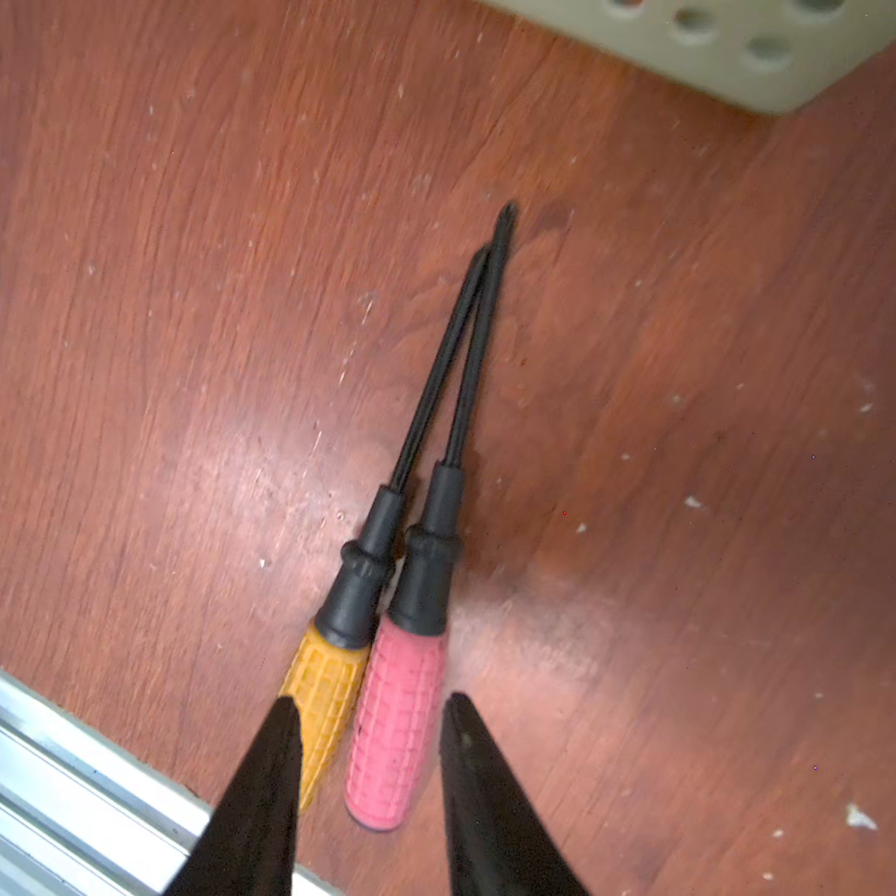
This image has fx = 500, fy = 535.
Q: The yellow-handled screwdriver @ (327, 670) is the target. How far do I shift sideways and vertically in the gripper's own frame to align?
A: Left: 16 mm, then down: 28 mm
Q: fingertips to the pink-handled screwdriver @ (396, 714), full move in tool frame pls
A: Right: 3 mm, then down: 34 mm, then forward: 28 mm
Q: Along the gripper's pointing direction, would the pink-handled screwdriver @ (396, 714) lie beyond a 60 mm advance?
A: No
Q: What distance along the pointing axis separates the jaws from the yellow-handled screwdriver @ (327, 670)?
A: 37 mm
